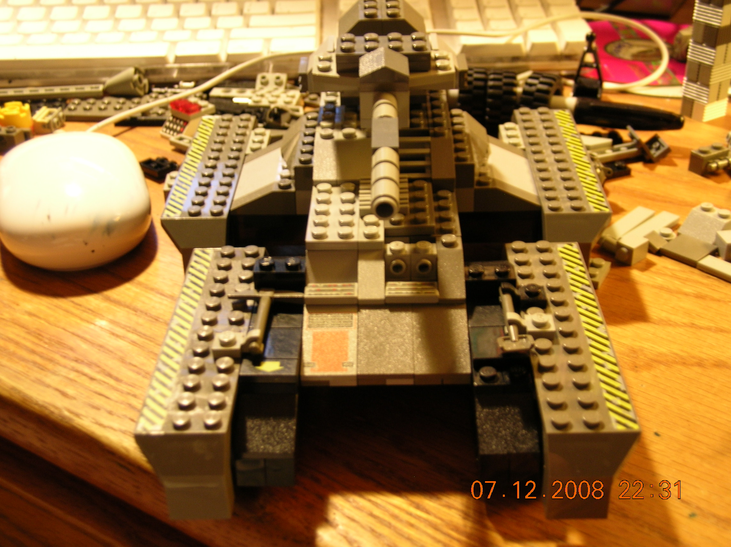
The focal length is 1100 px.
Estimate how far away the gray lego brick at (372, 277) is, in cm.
33.5
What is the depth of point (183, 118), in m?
0.550
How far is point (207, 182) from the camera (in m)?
0.428
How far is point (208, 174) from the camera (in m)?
0.428
